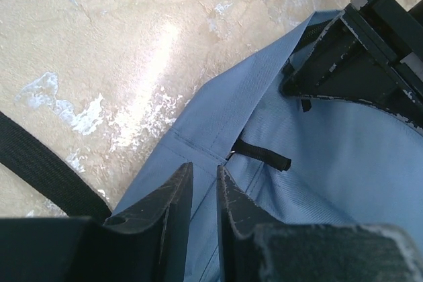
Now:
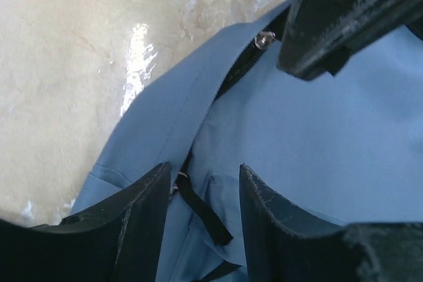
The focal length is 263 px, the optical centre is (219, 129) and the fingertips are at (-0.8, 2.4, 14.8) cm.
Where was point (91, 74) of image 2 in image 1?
[175, 4]
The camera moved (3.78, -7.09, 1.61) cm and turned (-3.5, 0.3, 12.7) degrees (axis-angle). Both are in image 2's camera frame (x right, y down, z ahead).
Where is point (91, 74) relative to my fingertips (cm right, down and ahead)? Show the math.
Same point in image 1: (175, 4)
Lens distortion: small
Without the rotation = (175, 4) rotated by (3.5, -0.3, -12.7) degrees = (143, -3)
Shift in y = -3 − 74 = -77 px
Pixels from centre = -3 − 129 = -132 px
Depth = (focal length × move down − pixels from centre × move ahead) ÷ shift = (263 × (-7.09) − (-132) × 1.61) ÷ (-77) = (-1864.67 − (-212.52)) ÷ (-77) = -1652.15 ÷ (-77) = 21.5 cm
Right of the camera = (x − centre x) × depth ÷ focal length = (91 − 219) × 21.5 ÷ 263 = -10.5 cm
Down from the camera = (y − centre y) × depth ÷ focal length = (74 − 129) × 21.5 ÷ 263 = -4.5 cm
Offset = (right, down, depth) − fingertips = (-10.5, -4.5, 21.5) − (-0.8, 2.4, 14.8) = (-9.7, -6.9, 6.7) cm
Would the fingertips close on that exact spot? no
